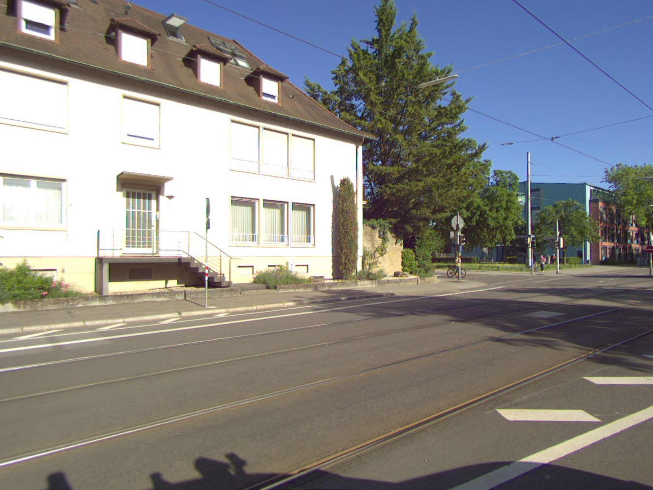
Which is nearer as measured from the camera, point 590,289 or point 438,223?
point 590,289

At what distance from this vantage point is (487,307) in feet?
35.5

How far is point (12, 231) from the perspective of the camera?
39.6 ft

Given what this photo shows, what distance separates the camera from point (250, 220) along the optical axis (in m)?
18.1

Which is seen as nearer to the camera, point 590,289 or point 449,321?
point 449,321

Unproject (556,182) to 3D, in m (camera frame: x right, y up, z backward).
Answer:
(40.83, 10.64, -72.66)

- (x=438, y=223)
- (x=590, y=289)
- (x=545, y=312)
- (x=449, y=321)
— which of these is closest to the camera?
(x=449, y=321)

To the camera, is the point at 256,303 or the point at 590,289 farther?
the point at 590,289

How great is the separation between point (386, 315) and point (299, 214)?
11080 mm

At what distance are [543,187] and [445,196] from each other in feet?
196

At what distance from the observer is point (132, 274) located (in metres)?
14.4

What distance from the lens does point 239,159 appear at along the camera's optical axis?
56.7 ft

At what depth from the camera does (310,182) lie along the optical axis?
64.6 ft

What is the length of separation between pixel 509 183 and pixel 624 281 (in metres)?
23.0

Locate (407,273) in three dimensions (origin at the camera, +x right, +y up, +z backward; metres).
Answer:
(4.60, -1.59, -23.11)

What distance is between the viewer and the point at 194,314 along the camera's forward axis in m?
10.8

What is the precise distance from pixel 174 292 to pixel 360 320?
7.48m

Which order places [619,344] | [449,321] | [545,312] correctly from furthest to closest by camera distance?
[545,312] → [449,321] → [619,344]

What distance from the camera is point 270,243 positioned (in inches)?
711

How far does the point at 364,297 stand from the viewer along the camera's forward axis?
14.4 m

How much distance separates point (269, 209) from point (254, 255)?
2.40m

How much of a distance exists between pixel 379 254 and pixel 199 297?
512 inches

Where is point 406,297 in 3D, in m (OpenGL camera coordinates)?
(2.72, -1.74, -13.83)
